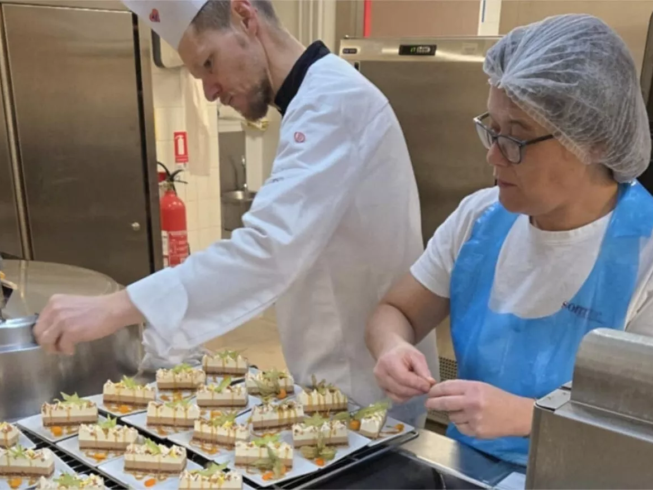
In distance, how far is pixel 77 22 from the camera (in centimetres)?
267

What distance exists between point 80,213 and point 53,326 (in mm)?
1908

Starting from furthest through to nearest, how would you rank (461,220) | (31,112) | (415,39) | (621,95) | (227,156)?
(227,156), (415,39), (31,112), (461,220), (621,95)

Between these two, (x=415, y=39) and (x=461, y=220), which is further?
(x=415, y=39)

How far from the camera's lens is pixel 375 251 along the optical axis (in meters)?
1.36

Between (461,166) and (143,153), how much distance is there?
1.53m

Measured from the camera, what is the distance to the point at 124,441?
1.11 metres

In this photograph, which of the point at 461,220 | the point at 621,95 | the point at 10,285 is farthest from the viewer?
the point at 10,285

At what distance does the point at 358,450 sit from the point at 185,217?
8.50 ft

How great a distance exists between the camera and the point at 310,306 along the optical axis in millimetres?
1368

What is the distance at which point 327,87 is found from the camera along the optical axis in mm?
1250

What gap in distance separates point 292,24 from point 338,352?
2.87m

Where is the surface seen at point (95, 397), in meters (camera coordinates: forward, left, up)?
(1.29, 0.48, -0.31)

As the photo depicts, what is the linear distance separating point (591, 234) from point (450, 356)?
83.7 inches

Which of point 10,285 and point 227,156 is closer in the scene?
point 10,285

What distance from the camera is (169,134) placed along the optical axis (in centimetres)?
351

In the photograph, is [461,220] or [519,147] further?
[461,220]

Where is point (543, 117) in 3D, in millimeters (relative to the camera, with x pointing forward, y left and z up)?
(995, -342, 202)

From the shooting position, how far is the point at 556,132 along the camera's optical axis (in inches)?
39.3

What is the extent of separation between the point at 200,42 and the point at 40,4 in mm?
1628

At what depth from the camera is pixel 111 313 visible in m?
1.10

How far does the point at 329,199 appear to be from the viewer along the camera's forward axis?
1.19m

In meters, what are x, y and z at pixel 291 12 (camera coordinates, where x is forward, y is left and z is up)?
(3.74, 0.21, 1.39)
